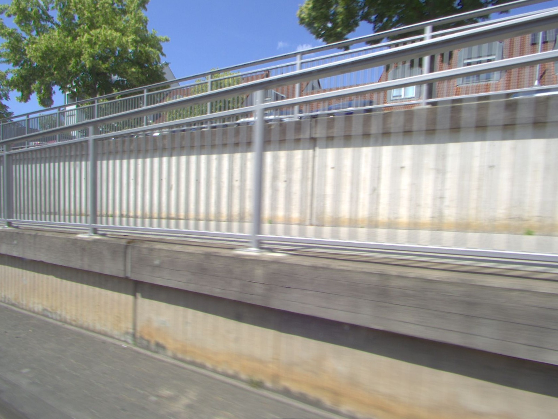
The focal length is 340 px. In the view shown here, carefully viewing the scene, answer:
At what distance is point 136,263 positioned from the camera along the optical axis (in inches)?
131

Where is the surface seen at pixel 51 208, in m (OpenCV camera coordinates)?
(-3.04, -0.01, 4.66)

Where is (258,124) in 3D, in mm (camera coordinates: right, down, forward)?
(-151, -627, 2651)

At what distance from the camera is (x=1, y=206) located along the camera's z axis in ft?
18.3

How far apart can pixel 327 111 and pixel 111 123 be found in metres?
2.67

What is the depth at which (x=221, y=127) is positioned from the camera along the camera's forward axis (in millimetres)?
2918

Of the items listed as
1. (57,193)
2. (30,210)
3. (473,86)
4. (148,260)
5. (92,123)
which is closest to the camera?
(473,86)

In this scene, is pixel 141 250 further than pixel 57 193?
No

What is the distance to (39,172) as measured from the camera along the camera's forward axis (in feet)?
15.8

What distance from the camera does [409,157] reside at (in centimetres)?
547

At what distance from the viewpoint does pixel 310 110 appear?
2.48 m

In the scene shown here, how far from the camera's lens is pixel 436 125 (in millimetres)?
5155

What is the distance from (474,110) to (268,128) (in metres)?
1.50

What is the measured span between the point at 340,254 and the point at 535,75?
1609 millimetres

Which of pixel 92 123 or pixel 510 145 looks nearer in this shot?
pixel 92 123

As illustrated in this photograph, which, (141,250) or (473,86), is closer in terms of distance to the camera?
(473,86)

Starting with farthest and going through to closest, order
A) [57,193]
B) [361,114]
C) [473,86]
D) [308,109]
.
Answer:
[57,193]
[308,109]
[361,114]
[473,86]

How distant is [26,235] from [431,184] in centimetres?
585

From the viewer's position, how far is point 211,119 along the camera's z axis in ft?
9.91

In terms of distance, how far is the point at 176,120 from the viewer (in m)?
3.20

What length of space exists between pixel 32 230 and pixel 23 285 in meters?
0.87

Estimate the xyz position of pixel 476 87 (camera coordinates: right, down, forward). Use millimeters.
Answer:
(1085, -642, 1861)

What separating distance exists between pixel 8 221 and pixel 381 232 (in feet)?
19.0
